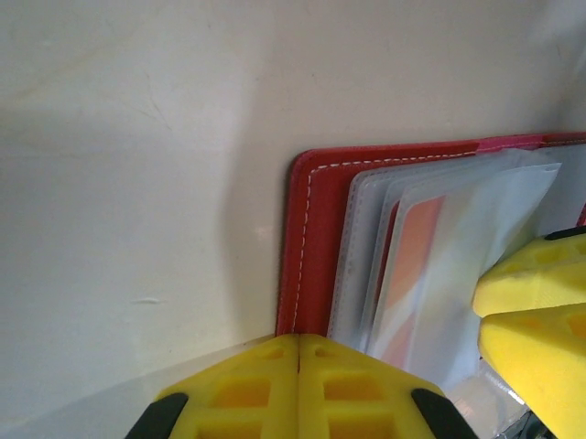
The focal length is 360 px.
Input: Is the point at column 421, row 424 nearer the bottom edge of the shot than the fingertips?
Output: yes
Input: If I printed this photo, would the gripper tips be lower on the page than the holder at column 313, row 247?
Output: yes
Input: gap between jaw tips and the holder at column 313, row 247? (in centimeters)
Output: 3.1
